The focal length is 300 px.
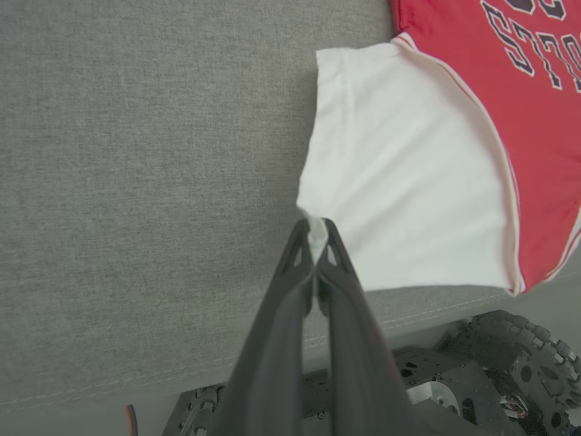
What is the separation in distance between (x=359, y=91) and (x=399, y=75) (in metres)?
0.033

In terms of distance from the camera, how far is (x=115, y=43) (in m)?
0.148

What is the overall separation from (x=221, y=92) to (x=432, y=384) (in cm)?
47.5

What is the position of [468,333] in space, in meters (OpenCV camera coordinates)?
(0.319, 0.209, 0.517)

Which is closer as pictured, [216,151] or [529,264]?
[216,151]

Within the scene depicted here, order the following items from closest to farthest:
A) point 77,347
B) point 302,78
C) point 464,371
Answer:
point 77,347
point 302,78
point 464,371

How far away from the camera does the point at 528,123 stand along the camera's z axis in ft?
0.731

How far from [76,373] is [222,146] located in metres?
0.134

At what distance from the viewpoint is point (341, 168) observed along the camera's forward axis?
16.0 cm

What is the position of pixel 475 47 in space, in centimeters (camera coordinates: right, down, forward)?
(14.0, -12.9, 20.8)

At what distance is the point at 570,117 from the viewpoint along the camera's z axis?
0.784ft

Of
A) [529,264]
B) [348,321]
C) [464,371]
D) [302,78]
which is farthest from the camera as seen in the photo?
[464,371]

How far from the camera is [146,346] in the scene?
0.511ft

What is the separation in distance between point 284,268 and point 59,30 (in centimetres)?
16.5

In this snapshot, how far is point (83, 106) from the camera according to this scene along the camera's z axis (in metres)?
0.144

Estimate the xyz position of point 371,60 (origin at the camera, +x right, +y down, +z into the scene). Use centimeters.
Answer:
(5.0, -9.8, 17.6)

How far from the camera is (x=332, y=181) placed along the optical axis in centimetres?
15.7

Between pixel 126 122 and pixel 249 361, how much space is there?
0.139 m

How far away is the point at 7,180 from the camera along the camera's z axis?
135 mm

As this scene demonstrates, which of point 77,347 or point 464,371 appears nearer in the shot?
point 77,347

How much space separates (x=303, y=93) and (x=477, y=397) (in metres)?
0.522

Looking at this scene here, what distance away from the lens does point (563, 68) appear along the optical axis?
24.2 cm
